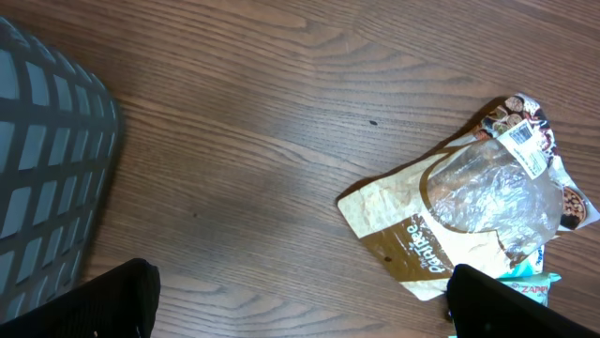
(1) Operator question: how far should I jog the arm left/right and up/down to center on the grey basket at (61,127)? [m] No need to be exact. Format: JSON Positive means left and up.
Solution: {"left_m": 0.15, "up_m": 0.01}
